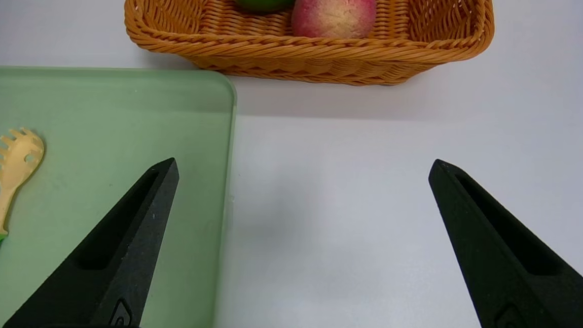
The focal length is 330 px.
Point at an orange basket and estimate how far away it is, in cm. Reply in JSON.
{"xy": [318, 59], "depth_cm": 26.4}
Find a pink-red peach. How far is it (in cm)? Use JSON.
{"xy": [324, 18], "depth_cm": 28.5}
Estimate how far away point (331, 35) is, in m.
0.29
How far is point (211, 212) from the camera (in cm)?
30.7
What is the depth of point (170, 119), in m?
0.34
